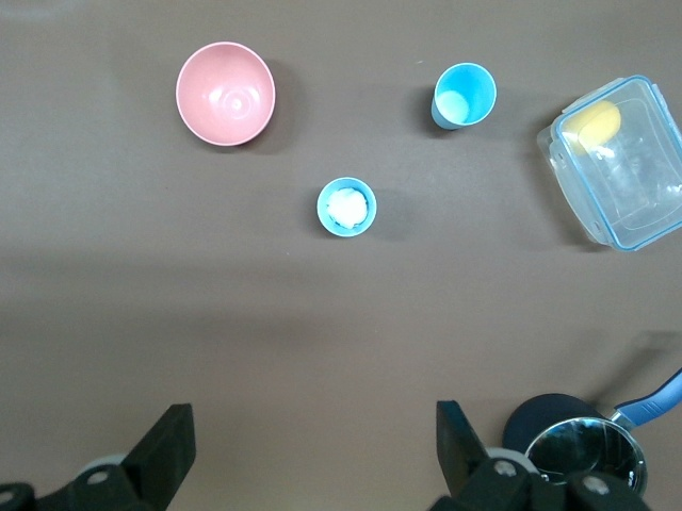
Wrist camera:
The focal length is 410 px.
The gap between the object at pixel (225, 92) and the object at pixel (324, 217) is 0.12 m.
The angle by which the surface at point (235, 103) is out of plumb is 85 degrees.
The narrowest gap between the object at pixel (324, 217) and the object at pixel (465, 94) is 0.13 m.
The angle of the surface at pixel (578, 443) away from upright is 82 degrees.
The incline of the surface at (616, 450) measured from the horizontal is 44 degrees.
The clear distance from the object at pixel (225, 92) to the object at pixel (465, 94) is 0.21 m.
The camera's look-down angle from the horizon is 83 degrees.
